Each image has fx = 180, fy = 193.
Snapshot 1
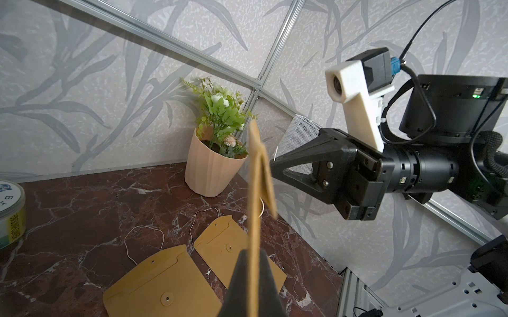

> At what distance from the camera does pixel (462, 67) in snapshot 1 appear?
approximately 50.6 centimetres
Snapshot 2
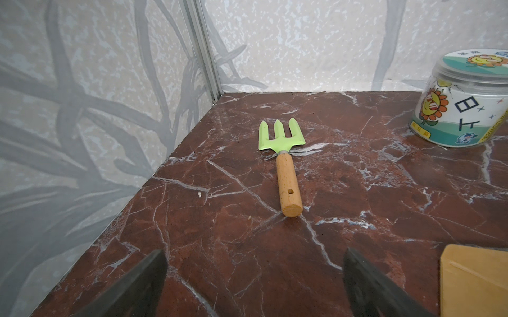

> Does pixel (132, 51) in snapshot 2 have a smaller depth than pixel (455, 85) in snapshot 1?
no
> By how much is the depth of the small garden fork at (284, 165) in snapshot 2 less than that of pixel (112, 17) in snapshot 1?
14.0 centimetres
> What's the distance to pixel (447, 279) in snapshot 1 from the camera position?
approximately 55.1 centimetres
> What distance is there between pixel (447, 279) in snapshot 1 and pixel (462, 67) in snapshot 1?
approximately 60.1 centimetres
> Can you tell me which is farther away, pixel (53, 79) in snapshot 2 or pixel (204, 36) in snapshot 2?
pixel (204, 36) in snapshot 2
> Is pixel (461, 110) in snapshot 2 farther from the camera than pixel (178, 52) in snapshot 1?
no
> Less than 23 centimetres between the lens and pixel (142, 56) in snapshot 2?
no
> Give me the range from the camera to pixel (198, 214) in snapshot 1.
approximately 56.5 centimetres
